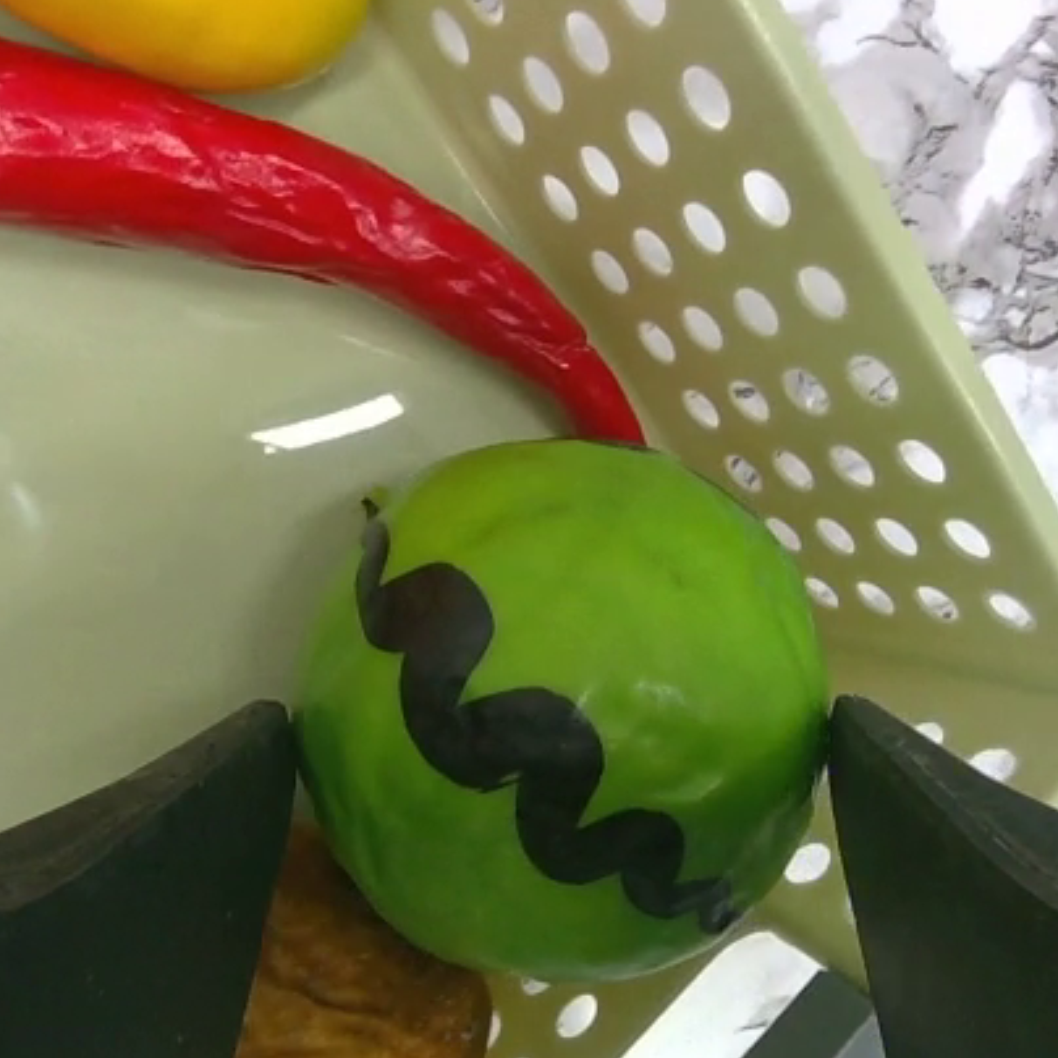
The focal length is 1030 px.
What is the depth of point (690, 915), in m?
0.132
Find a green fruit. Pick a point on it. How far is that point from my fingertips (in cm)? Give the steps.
Where the fingertips would meet: pixel (562, 728), depth ~ 14.9 cm
Green fruit: pixel (564, 703), depth ~ 12.1 cm
Ahead = object depth - fingertip depth = 12.1 - 14.9 = -2.8 cm
Right of the fingertips ~ 0.1 cm
Down from the fingertips ~ -0.7 cm
Total distance = sqrt(ahead**2 + right**2 + down**2) = sqrt((-2.8)**2 + 0.1**2 + (-0.7)**2) = 2.9 cm
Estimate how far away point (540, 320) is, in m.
0.175
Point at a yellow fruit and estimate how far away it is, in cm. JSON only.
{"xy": [216, 24], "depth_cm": 13.9}
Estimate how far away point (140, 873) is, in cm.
9.9
